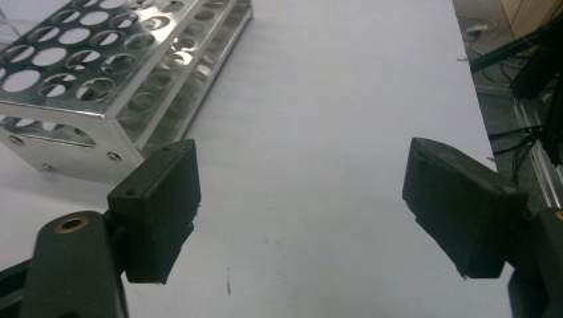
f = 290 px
Taking the spot at (234, 186) as the closer one, how much farther is the spot at (213, 21)?
(A) 2.5 centimetres
(B) 4.7 centimetres
Answer:
B
What is the distance between the spot at (213, 21) and the spot at (331, 241), measured point to point?
(A) 20.4 centimetres
(B) 9.4 centimetres
(C) 4.3 centimetres
Answer:
A
From the camera's point of view, which is nearer: the spot at (258, 21) or the spot at (314, 244)?
(A) the spot at (314, 244)
(B) the spot at (258, 21)
Answer:
A
which is nearer, the spot at (306, 98) or the spot at (327, 198)
(A) the spot at (306, 98)
(B) the spot at (327, 198)
Answer:
B
